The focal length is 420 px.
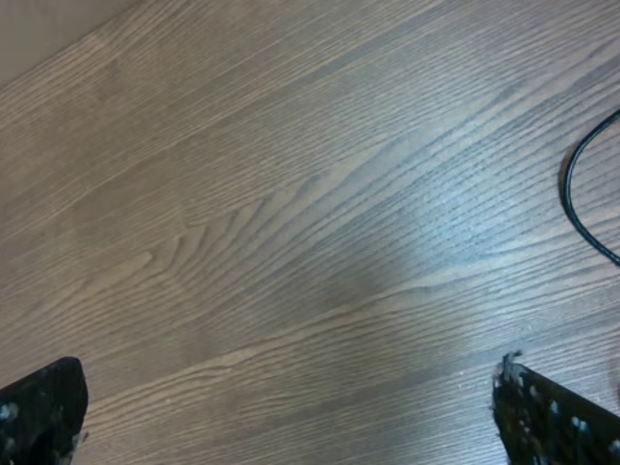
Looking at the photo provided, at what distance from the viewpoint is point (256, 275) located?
39.3cm

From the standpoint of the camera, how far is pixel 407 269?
0.362m

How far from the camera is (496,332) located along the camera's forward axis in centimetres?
34.3

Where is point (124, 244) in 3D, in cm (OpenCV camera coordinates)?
(-19.2, 1.3, 42.7)

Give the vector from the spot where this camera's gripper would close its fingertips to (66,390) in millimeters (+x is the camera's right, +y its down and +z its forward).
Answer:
(-47, -1, -10)

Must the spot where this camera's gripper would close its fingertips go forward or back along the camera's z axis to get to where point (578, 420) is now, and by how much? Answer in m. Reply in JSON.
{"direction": "back", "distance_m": 0.025}

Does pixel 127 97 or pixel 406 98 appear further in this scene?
pixel 127 97

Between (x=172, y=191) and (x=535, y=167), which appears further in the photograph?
(x=172, y=191)

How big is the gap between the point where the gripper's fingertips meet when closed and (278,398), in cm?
30.9

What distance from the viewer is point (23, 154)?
1.525ft

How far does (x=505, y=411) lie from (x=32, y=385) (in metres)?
0.095

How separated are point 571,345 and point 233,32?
1.344ft

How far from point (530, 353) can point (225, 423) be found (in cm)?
27.3

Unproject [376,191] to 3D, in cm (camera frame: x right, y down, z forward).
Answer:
(5.8, -3.6, 37.2)

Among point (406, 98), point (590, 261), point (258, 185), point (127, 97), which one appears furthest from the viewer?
point (127, 97)

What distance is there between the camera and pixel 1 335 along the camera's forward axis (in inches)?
17.92

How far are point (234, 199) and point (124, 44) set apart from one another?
0.711 feet

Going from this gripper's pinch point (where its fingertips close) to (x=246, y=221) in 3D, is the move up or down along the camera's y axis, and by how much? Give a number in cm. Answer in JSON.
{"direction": "up", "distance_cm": 4.4}

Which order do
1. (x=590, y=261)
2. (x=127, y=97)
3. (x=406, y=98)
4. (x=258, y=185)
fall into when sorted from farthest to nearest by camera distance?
(x=127, y=97)
(x=258, y=185)
(x=406, y=98)
(x=590, y=261)

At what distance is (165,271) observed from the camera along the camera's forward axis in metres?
0.414

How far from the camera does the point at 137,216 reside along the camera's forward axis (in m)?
0.426

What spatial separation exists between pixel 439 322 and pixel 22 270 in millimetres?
443

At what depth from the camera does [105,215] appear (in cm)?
43.5

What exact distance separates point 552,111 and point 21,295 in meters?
0.556

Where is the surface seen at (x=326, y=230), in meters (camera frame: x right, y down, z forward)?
(0.014, -0.002, 0.380)

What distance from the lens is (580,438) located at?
0.069 m

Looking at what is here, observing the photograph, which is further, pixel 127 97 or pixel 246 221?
pixel 127 97
